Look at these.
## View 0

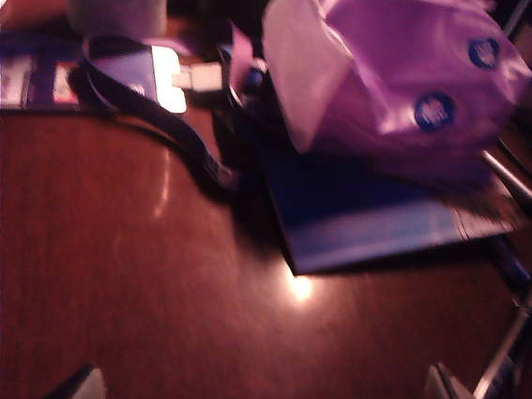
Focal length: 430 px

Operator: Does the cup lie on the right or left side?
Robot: Left.
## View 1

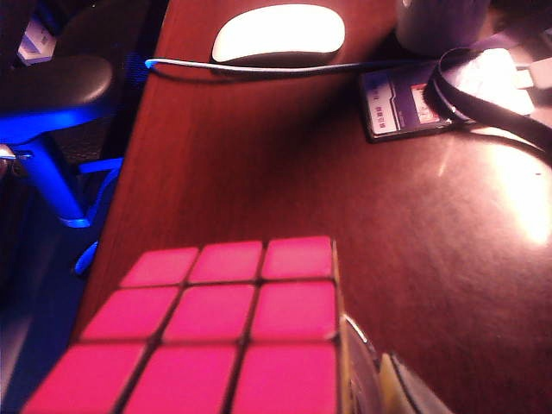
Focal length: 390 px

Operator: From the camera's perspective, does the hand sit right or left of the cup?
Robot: Left.
